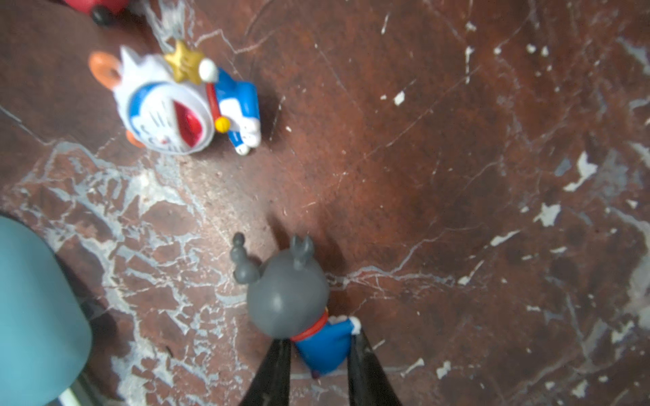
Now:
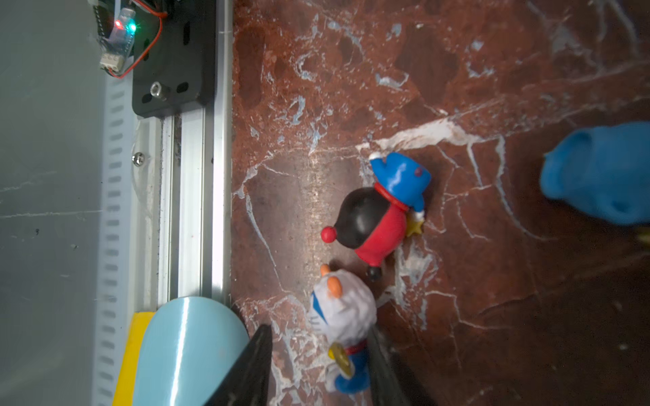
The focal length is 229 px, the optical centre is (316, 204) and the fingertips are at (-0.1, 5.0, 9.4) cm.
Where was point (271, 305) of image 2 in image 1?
[41, 173]
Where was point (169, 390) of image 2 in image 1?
out of view
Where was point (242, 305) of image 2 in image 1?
[4, 200]
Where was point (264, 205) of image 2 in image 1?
out of view
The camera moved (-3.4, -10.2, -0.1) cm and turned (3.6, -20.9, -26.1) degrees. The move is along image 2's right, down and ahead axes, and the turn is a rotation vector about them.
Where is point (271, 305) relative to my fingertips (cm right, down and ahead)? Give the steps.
Match in image 1: (41, 173)
Lens distortion: small
Without the rotation = (41, 173) rotated by (-3.6, 20.9, 26.1) degrees = (213, 122)
Parallax in y = 122 - 305 = -183 px
Pixels from centre = 122 - 204 = -82 px
Depth = (focal length * move down - pixels from centre * move ahead) / parallax = (229 * (-10.2) - (-82) * (-0.1)) / (-183) = (-2335.8 - 8.2) / (-183) = -2344 / (-183) = 12.8 cm
Right of the camera: about -2.5 cm
Down from the camera: about 5.3 cm
Offset = (right, down, depth) - fingertips = (-2.5, 5.3, 12.8) - (-0.1, 5.0, 9.4) = (-2.4, 0.3, 3.4) cm
Between the fingers? no
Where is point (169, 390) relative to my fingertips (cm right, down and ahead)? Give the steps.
Match in image 1: out of view, so can't triangulate
Depth by eye: about 12.2 cm
Right of the camera: about -7.8 cm
Down from the camera: about 9.3 cm
Offset = (right, down, depth) - fingertips = (-7.8, 9.3, 12.2) - (-0.1, 5.0, 9.4) = (-7.7, 4.3, 2.8) cm
Between the fingers? no
